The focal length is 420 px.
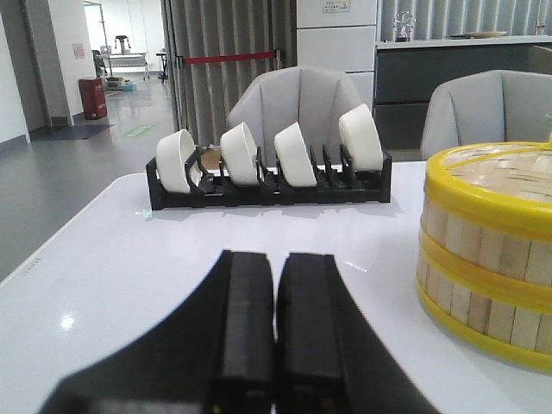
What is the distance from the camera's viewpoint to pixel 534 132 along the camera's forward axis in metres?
1.01

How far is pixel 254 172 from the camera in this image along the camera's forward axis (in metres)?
0.71

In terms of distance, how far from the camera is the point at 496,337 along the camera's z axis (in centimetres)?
36.4

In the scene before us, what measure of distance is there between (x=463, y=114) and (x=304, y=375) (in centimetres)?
110.8

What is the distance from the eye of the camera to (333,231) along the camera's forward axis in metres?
0.62

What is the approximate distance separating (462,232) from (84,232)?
0.53 m

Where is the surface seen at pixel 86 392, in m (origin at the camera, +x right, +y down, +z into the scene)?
(-0.030, 0.032, 0.067)

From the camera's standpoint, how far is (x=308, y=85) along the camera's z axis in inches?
61.46

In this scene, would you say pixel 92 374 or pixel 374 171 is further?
pixel 374 171

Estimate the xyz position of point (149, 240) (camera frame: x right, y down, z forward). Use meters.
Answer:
(-0.183, 0.076, 0.612)

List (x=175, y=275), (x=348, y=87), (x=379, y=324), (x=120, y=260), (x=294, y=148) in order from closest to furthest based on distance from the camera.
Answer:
(x=379, y=324) < (x=175, y=275) < (x=120, y=260) < (x=294, y=148) < (x=348, y=87)

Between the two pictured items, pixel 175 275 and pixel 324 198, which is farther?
pixel 324 198

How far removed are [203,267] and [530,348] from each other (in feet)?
1.16

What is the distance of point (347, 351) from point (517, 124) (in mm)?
1137

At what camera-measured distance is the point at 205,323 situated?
90mm

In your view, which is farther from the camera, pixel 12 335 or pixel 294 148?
pixel 294 148

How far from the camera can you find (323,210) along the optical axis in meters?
0.69

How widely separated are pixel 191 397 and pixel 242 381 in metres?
0.01

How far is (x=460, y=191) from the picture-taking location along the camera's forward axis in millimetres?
361

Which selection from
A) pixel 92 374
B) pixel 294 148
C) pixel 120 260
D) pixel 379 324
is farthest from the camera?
pixel 294 148

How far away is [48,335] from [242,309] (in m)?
0.40

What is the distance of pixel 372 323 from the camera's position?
0.42 metres

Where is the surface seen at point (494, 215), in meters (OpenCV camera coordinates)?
(0.172, 0.022, 0.336)
